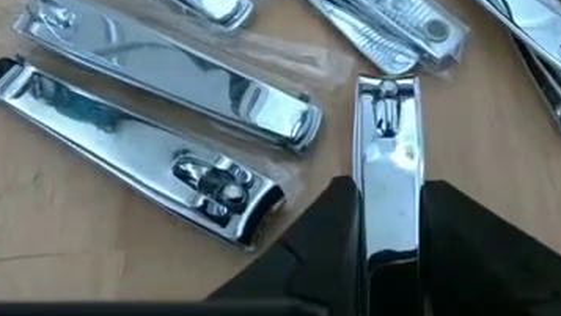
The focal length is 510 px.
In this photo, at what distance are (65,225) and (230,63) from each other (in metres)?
0.05

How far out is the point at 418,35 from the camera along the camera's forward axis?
0.11 meters

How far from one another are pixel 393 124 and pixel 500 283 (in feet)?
0.15

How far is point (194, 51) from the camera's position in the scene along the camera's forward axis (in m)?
0.11

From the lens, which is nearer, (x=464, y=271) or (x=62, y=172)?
(x=464, y=271)

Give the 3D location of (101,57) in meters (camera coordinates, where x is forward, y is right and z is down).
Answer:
(0.112, -0.038, -0.022)

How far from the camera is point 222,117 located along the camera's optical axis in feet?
0.36

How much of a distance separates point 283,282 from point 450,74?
69 millimetres

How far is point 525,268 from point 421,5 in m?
0.07

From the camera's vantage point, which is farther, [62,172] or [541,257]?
[62,172]

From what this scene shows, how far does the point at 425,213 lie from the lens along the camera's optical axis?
9.3 centimetres

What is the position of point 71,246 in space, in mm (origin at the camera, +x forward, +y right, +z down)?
(104, -40, 17)

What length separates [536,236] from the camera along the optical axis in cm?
9.8

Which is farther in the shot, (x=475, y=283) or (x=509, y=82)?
(x=509, y=82)

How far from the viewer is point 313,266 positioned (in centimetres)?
6.9

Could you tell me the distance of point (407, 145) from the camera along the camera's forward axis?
10.3 centimetres

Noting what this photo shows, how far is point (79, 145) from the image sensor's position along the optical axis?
0.11m

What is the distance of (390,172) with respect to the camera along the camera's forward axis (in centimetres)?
10.1

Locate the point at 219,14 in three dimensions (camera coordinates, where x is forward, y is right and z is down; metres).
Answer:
(0.118, -0.014, -0.033)

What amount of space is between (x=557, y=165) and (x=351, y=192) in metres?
0.04
